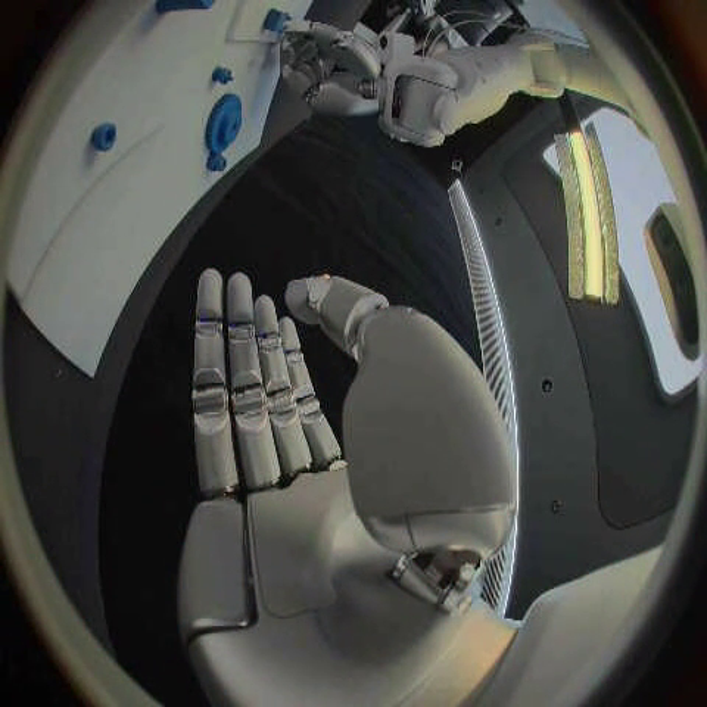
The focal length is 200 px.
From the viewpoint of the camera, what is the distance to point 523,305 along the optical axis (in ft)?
4.232

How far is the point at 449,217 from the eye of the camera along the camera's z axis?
82.88 inches

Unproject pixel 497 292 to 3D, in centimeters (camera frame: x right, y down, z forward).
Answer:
(143.3, -46.2, 158.0)

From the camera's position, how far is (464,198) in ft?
6.984

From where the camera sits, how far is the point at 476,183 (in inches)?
75.77

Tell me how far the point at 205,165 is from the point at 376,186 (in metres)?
1.451

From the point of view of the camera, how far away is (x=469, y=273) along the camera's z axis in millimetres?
1939

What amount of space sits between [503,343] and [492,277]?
1.937 feet

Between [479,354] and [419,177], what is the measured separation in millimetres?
1693

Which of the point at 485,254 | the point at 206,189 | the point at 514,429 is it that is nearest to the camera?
the point at 206,189

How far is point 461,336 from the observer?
1.456 m

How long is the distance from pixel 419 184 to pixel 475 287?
3.552 ft

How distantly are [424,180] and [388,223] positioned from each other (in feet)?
4.451

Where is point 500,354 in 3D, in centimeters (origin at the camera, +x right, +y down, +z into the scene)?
(132.6, 1.6, 145.2)

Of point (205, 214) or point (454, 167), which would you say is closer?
point (205, 214)

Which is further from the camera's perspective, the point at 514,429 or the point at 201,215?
the point at 514,429

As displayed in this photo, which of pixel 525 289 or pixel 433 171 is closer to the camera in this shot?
pixel 525 289

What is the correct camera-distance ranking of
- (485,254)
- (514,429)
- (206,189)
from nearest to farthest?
(206,189) → (514,429) → (485,254)

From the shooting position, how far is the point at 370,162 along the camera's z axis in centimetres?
135.3

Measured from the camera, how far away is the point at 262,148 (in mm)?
312

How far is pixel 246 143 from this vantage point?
0.766 ft

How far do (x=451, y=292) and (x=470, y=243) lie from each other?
0.945m

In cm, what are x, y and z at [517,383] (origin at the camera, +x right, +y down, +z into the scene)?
(135.5, 20.5, 125.0)
